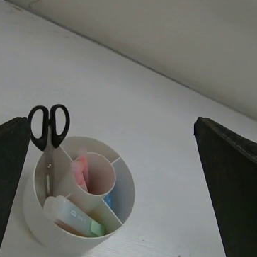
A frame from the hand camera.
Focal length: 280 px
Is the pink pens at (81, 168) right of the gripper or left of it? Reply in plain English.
To bring the tool in line with the pink pens at (81, 168), nudge it left.
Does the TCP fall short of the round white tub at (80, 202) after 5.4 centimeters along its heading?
no
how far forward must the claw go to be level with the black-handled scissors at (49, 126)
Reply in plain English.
Counting only the direction the gripper points, the black-handled scissors at (49, 126) is ahead of the jaw tips by 12.0 centimeters.
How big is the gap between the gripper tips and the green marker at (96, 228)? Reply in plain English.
The gap from the gripper tips to the green marker at (96, 228) is around 26.2 centimeters.
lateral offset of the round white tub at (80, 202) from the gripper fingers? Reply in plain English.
Taken left-right from the claw, the round white tub at (80, 202) is located 4.8 centimeters left.
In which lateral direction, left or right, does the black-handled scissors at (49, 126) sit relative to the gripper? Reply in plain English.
To line up with the black-handled scissors at (49, 126), the gripper must shift left.
